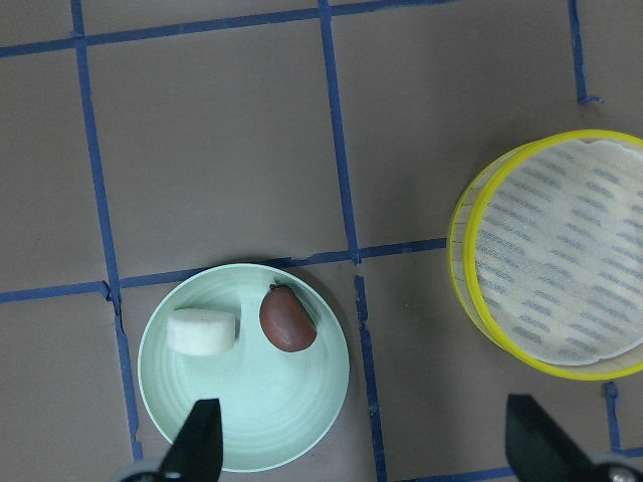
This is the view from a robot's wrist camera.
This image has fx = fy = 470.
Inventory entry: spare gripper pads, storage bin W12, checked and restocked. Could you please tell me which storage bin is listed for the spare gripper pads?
The spare gripper pads are listed in storage bin W12.

The point at 496,103 — depth? Tell me briefly.
Estimated at 46.1 cm.

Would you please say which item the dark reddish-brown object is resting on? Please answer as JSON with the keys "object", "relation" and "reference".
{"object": "dark reddish-brown object", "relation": "on", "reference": "pale green plate"}

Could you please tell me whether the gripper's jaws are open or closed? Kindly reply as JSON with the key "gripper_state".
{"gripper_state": "open"}

What's the depth of the white bun at pixel 202,331 in this frame? Tell me briefly.
It's about 45.6 cm away.

How far is it from the white bun at pixel 202,331 over to the point at pixel 286,318? Tell me briefly.
Roughly 8.7 cm.

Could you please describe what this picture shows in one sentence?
A gripper's dark jaws are seen above a grey surface marked with blue tape lines, where a pale green plate holds a white block-like item and a dark reddish-brown item, beside a round yellow-rimmed container with a white and grey striped interior.

Please tell me the depth of the point at pixel 286,318 as seen from the camera. Tell me briefly.
43.7 cm or so.

